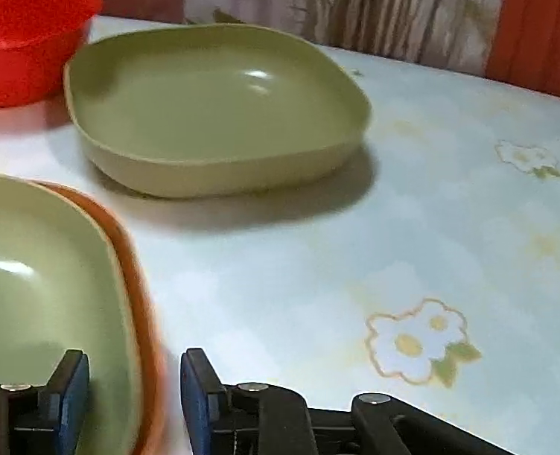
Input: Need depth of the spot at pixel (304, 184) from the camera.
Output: 26.8 centimeters
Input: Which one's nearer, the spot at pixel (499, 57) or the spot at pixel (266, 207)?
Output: the spot at pixel (266, 207)
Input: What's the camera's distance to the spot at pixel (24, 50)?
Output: 25.7 centimeters
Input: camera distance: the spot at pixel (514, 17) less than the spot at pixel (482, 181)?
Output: nope
